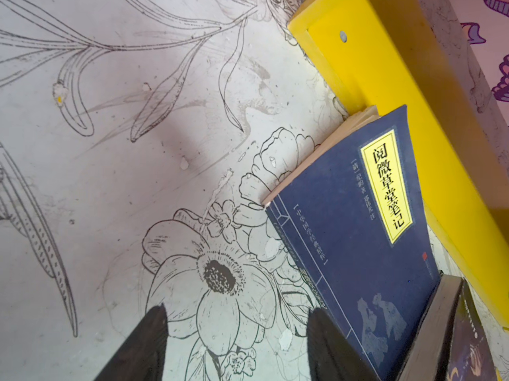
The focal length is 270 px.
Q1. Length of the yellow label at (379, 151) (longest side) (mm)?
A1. 89 millimetres

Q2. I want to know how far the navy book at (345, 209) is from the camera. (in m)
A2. 0.205 metres

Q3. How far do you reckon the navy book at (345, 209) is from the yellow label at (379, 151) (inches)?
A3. 2.1 inches

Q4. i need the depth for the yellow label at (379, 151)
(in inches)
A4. 8.3 inches

